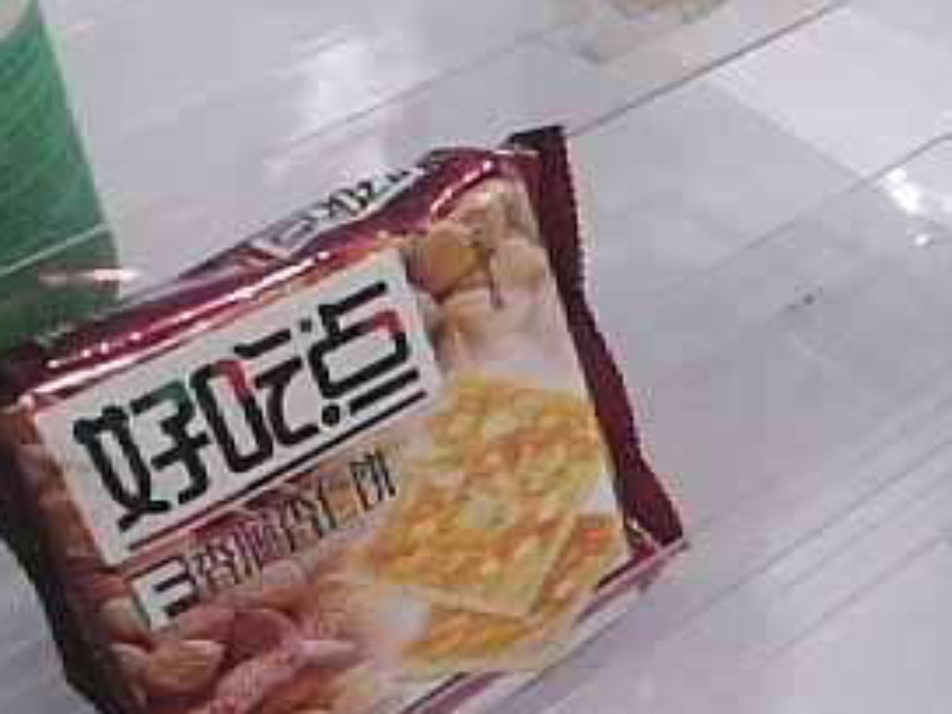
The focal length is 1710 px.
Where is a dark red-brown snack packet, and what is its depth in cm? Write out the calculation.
Location: (327, 488)
Edges: (54, 626), (606, 353)
Apparent span = sqrt((606 - 54)**2 + (626 - 353)**2) = 616 px
True span ~ 13.6 cm
Depth = focal length * true span / apparent span = 1710 * 13.6 / 616 = 37.8 cm
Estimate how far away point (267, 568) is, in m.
0.360
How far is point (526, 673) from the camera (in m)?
0.419
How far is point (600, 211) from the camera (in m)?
0.573
